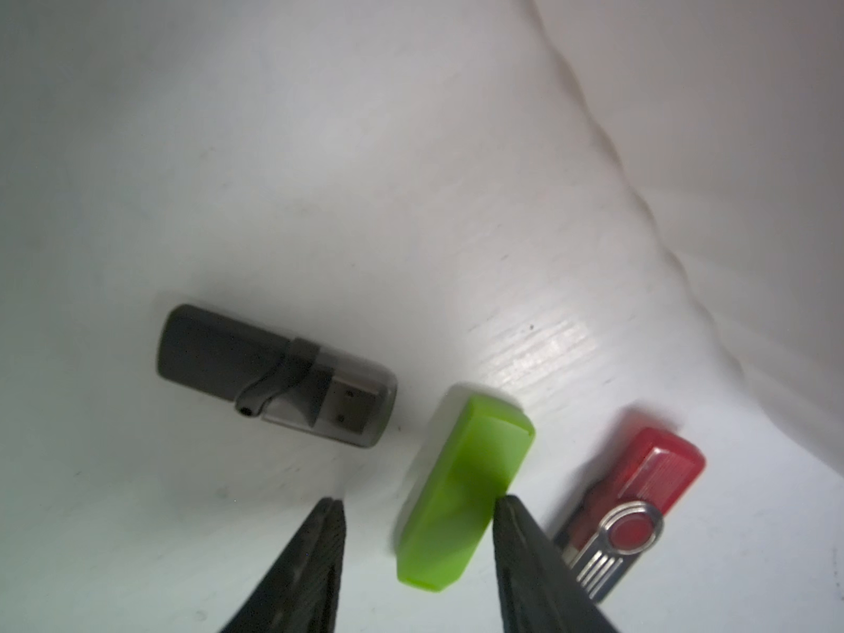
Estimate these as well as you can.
Expressed in the hand's own frame, the displacement to the dark grey drive @ [273, 375] is 3.5 cm left, 3.9 cm up and 0.5 cm forward.
Lining up the fingers on the red swivel drive @ [645, 481] means moving them 6.0 cm right and 0.7 cm up.
Using the gripper's own axes, the move from the fingertips to the lime-green drive @ [463, 494] is 1.0 cm right, 0.5 cm up and 0.2 cm forward.
The red swivel drive @ [645, 481] sits 9.6 cm from the camera.
